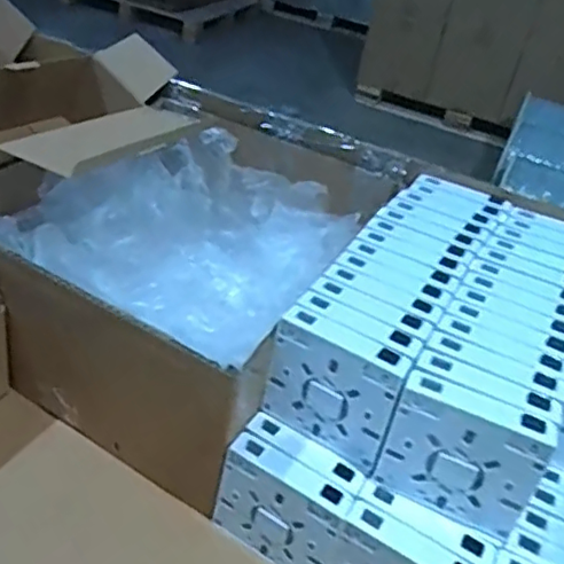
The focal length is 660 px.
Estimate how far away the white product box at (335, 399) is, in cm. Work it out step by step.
Opposite edges: (271, 358), (391, 417)
True size ≈ 9.0 cm
Size in the image = √((391 - 271)² + (417 - 358)²) = 134 px
Distance = focal length × true size / size in the image = 660 × 9.0 / 134 = 44.3 cm
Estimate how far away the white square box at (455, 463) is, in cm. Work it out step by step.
Opposite edges: (390, 420), (543, 475)
True size ≈ 10.1 cm
Size in the image = √((543 - 390)² + (475 - 420)²) = 163 px
Distance = focal length × true size / size in the image = 660 × 10.1 / 163 = 40.9 cm
